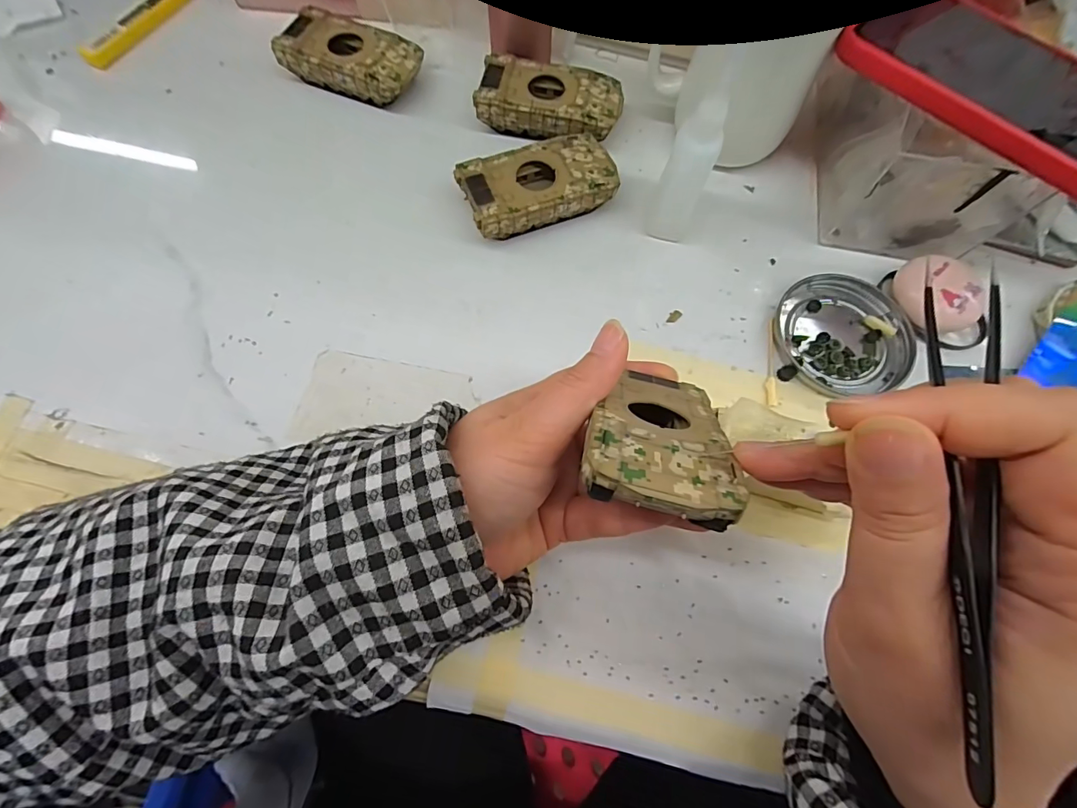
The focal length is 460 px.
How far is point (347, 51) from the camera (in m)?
0.316
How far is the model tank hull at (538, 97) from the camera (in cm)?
32.0
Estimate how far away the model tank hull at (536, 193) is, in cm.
29.4
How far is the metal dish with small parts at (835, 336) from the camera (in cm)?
27.4
